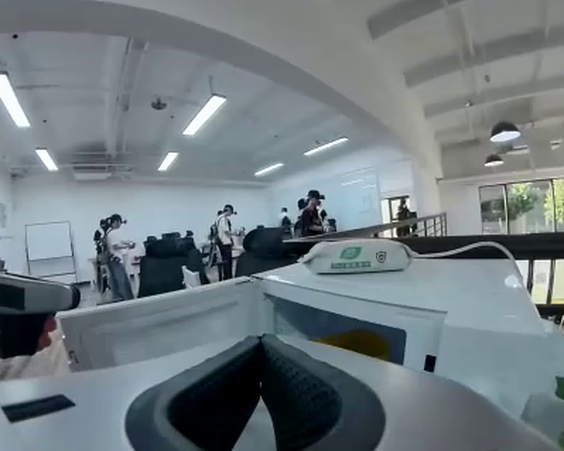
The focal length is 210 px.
From this vantage point, how far off is the spot at pixel (344, 300)? I need it in m. No need to be exact.
0.28

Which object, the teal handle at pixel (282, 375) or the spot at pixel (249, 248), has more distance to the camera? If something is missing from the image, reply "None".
None

whats closer to the camera the spot at pixel (146, 139) or the container at pixel (359, 345)
If something is missing from the image, reply "None".
container at pixel (359, 345)

